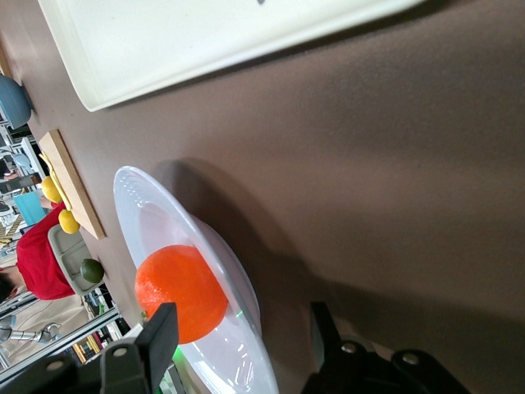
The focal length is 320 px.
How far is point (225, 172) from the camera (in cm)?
19.0
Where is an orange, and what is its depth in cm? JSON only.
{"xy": [175, 275], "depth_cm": 21.6}
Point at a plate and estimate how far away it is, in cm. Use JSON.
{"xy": [228, 359], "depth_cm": 26.3}
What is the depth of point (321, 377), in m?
0.089
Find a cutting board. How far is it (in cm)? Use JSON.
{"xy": [52, 144], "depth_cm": 65.6}
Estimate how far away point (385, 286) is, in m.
0.129
